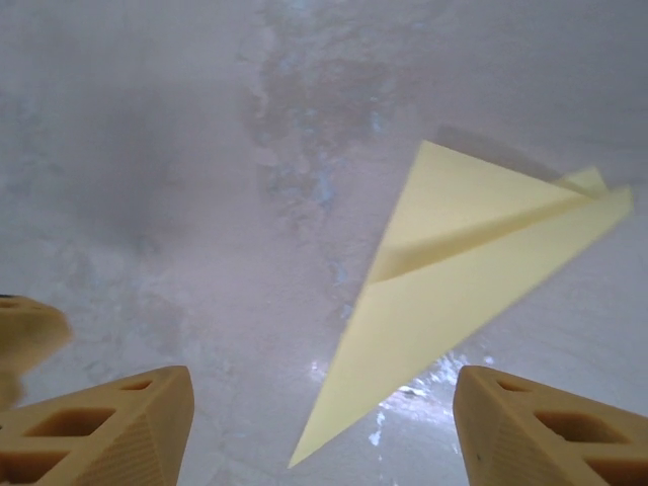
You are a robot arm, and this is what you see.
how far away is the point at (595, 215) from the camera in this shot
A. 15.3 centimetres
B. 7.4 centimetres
A. 15.3 centimetres
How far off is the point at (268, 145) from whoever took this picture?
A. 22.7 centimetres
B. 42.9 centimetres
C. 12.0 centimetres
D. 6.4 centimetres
A. 22.7 centimetres
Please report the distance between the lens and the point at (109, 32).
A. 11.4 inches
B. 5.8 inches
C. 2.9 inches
A. 11.4 inches
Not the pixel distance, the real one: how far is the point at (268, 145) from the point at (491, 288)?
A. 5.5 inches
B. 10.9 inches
A. 5.5 inches
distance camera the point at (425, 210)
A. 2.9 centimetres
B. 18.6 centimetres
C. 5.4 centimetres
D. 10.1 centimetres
B. 18.6 centimetres
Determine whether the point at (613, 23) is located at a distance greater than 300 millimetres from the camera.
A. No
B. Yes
A. No
